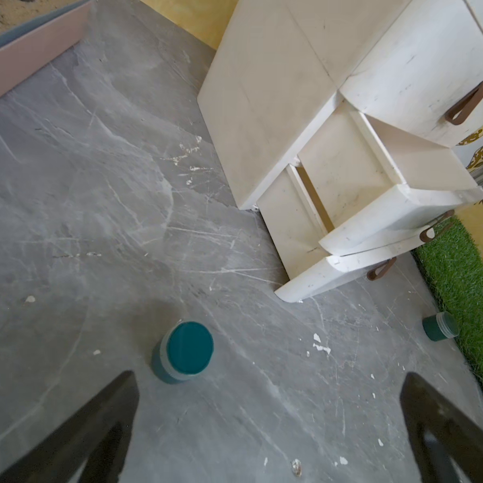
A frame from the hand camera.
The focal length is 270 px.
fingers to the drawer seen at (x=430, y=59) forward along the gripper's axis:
6.0 in
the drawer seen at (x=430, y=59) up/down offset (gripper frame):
4.1 in up
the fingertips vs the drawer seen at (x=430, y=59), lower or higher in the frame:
lower
